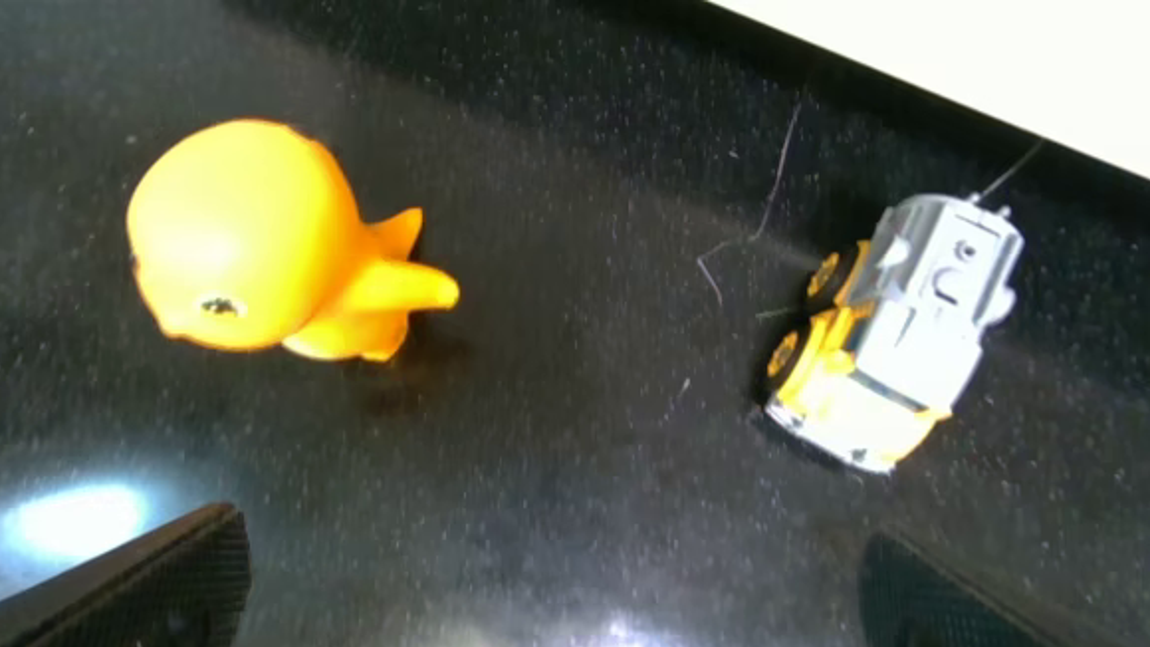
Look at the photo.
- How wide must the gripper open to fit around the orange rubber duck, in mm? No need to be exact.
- 63 mm
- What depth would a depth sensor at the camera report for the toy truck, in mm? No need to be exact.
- 232 mm
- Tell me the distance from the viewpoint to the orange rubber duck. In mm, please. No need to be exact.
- 176 mm
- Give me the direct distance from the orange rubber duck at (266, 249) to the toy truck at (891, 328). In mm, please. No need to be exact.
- 213 mm
